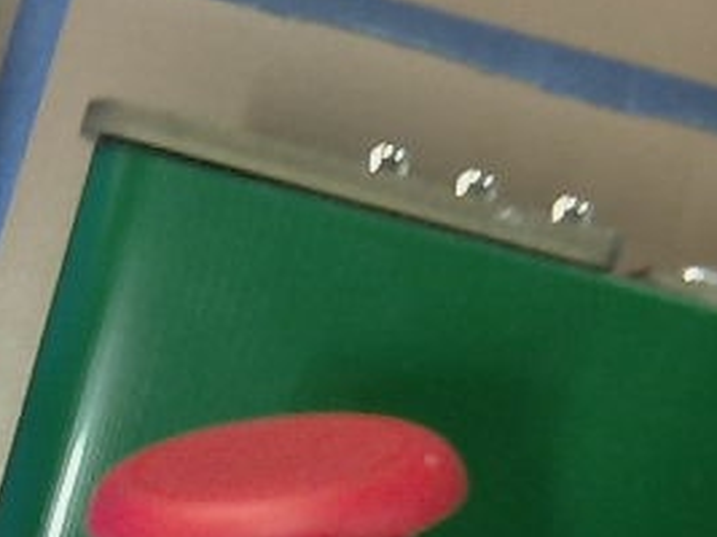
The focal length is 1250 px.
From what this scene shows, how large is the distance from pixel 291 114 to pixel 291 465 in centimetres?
12.6

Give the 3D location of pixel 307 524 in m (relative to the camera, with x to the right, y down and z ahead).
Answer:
(-0.005, 0.027, 0.131)

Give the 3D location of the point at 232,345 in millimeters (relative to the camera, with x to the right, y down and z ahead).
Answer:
(-19, 11, 185)

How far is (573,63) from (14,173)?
115mm

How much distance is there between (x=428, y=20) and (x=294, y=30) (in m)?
0.027

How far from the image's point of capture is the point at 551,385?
0.186 m

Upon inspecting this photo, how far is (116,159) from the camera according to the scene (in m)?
0.187

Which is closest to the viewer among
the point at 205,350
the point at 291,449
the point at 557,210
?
the point at 291,449

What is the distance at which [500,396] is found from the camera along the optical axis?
0.610ft

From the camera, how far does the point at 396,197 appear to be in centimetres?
18.6

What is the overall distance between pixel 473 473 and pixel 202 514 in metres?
0.063

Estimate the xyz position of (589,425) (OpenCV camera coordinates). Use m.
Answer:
(0.034, 0.023, 0.187)

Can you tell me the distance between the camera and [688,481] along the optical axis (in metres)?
0.187

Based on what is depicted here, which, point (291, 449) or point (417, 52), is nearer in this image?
point (291, 449)

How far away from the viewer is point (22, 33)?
0.254 m

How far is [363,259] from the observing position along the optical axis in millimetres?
186

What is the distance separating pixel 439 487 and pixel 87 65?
148 mm

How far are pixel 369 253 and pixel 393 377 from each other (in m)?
0.019

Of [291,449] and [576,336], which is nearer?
[291,449]

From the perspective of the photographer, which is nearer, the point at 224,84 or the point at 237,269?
the point at 237,269

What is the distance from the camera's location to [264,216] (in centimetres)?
18.5

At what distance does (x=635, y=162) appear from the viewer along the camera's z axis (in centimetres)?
25.8

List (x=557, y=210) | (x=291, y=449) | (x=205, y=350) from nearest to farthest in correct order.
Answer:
(x=291, y=449) < (x=205, y=350) < (x=557, y=210)
